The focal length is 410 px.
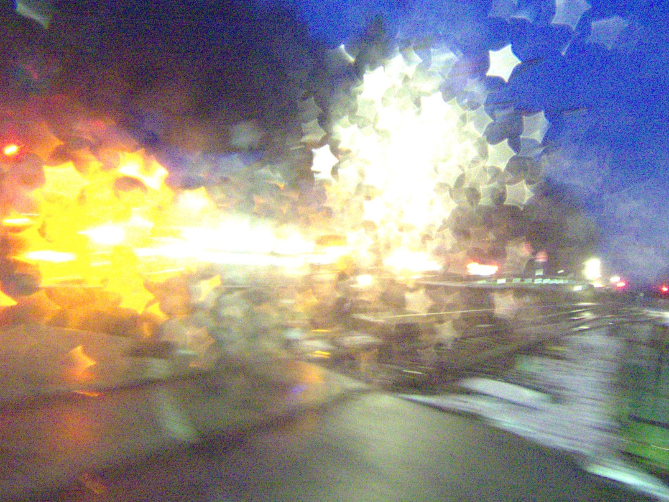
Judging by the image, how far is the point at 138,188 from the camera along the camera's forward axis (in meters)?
28.3

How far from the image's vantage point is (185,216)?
2972cm

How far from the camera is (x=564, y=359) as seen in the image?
29.9 ft

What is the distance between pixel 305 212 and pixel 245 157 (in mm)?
6497

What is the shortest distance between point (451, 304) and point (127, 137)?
26035 mm

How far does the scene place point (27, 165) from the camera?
23.6 metres

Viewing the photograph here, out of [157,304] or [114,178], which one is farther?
[114,178]

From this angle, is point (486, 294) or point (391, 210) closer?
point (391, 210)

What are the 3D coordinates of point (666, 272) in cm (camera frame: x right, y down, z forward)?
(308, 19, 364)

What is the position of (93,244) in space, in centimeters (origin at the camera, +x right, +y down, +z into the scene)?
(-369, -8, 660)

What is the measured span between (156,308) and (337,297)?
3.72 meters

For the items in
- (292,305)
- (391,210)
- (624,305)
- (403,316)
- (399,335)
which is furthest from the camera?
(391,210)

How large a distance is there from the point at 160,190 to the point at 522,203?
25407mm

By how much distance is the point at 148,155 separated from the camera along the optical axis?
30.9 meters

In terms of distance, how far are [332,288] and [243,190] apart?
66.1ft

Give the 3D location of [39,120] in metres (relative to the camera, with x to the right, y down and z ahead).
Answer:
(-16.79, -7.15, 24.92)

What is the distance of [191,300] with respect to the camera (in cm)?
810

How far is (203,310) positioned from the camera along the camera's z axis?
7.19m

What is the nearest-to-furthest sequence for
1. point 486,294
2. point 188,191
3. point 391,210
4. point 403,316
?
point 403,316, point 391,210, point 486,294, point 188,191

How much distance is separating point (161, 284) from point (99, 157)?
21645 mm

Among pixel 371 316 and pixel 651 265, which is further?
pixel 371 316

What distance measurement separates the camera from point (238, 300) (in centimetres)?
800

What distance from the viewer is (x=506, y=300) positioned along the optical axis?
23.1m
